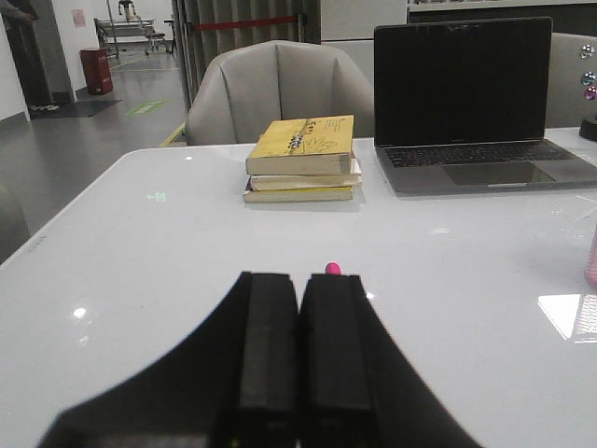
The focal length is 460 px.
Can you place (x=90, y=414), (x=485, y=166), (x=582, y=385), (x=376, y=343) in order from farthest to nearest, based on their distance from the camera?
(x=485, y=166)
(x=582, y=385)
(x=376, y=343)
(x=90, y=414)

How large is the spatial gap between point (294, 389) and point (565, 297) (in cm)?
41.9

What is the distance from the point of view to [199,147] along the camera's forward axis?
2.997ft

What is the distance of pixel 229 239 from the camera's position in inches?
21.64

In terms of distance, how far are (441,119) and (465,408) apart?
599 mm

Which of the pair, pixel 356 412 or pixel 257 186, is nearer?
pixel 356 412

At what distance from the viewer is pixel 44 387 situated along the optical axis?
0.347 meters

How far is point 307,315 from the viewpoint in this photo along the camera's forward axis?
0.313 feet

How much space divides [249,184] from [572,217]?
0.415 meters

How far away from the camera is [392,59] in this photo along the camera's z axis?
79.2 cm

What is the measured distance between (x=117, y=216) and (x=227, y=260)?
0.214 m

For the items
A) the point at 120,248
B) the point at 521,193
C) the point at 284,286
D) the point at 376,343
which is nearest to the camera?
the point at 376,343

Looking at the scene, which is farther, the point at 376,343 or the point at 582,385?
the point at 582,385

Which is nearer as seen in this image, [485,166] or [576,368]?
[576,368]

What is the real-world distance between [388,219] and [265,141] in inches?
9.41

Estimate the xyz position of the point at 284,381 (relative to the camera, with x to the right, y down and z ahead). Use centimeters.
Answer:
(-0.2, 3.0, 7.6)

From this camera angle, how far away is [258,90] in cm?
116.5

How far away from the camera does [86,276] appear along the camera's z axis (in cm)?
49.0

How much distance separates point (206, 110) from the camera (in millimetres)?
1086

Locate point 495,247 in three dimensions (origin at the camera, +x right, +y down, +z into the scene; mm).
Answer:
(214, 49, 501)

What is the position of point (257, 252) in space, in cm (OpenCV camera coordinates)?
(-4.7, 5.6, 51.8)

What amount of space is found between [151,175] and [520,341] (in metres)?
0.612

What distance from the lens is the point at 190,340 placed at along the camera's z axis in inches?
3.38
